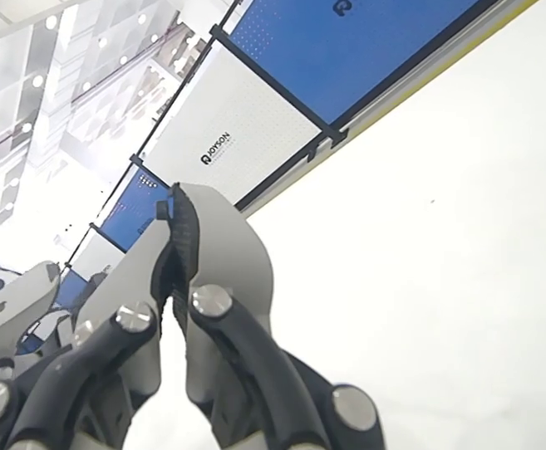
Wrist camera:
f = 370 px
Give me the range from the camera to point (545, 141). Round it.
26 centimetres.

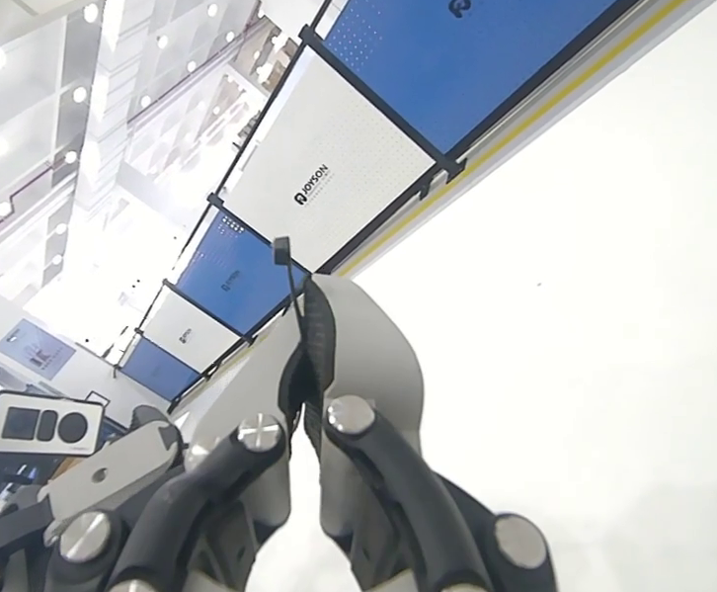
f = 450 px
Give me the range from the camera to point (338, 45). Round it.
193 centimetres.

